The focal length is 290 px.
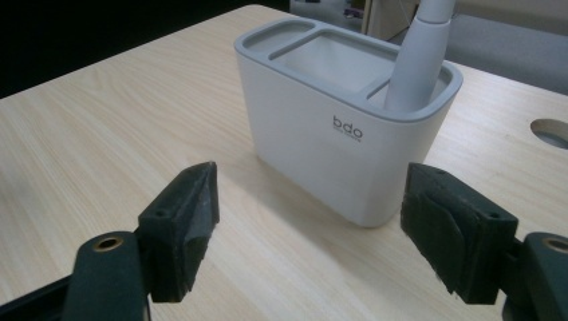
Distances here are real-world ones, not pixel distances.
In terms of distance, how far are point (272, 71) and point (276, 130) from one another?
2.06 inches

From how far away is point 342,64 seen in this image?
23.6 centimetres

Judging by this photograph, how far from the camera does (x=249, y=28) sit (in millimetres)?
499

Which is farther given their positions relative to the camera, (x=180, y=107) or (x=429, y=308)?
(x=180, y=107)

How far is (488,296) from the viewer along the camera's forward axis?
69 mm

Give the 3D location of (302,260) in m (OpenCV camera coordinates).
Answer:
(0.014, 0.073, 0.213)

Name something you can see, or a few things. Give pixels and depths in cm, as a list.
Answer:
- holder [322,143]: 19.2 cm
- handle [418,63]: 14.5 cm

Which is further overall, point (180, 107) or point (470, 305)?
point (180, 107)

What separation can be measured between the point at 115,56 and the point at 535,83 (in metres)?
2.010

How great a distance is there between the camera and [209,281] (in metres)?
0.205

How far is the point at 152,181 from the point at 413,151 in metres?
0.222

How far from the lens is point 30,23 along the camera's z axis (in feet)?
1.934

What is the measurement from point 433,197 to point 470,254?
18 mm

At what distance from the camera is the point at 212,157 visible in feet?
0.942

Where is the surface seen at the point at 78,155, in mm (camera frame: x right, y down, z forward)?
(-209, -5, 295)

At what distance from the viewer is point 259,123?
0.788 ft

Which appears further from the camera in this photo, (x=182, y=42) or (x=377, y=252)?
(x=182, y=42)

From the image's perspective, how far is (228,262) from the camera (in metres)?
0.213
